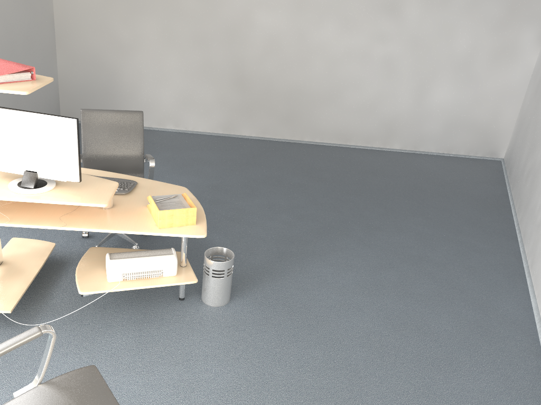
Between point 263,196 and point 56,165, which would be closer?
point 56,165

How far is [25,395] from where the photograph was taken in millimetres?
1812

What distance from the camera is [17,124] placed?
2.57m

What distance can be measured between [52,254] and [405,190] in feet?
13.5

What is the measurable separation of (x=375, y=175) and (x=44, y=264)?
426 cm

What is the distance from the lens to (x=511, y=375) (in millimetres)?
3011

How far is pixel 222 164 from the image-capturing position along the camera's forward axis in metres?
6.00

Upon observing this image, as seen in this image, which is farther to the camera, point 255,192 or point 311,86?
point 311,86

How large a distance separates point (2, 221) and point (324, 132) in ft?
17.6

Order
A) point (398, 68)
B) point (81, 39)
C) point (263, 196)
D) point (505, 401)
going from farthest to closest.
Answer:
point (398, 68), point (81, 39), point (263, 196), point (505, 401)

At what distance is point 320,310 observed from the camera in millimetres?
3412

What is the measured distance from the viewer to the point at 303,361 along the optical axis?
9.55 feet

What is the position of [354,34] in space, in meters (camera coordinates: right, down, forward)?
(1.21, -2.41, 6.72)

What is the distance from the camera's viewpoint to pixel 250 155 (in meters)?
6.46

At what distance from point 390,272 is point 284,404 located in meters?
1.79

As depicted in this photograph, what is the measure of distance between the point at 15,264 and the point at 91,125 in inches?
47.7

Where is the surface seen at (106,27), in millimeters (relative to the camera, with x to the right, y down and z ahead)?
(-2237, -2396, 6409)

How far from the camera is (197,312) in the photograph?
3.23 m

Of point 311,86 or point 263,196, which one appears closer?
point 263,196

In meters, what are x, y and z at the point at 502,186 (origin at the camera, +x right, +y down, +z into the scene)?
(3.20, -0.22, 6.48)

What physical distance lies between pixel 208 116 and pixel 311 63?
1.71m

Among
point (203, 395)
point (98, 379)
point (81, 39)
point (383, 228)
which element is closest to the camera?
point (98, 379)

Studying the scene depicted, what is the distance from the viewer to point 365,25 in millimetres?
6684
